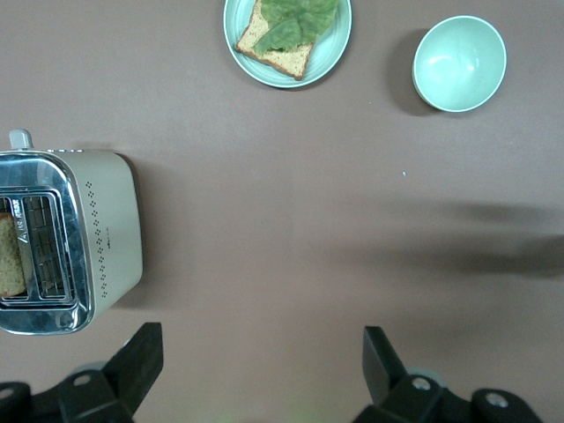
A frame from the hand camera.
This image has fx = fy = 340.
Not the pixel distance, the real one: how far is the surface at 456,248 from the surface at 169,226 in cm? Number only. 51.4
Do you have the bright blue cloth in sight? no
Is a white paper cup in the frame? no
The surface at 300,273 and the surface at 184,270: distance in cm? Number only. 21.2
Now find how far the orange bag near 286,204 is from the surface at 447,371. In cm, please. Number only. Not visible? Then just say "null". null
Does this frame include the toaster? yes
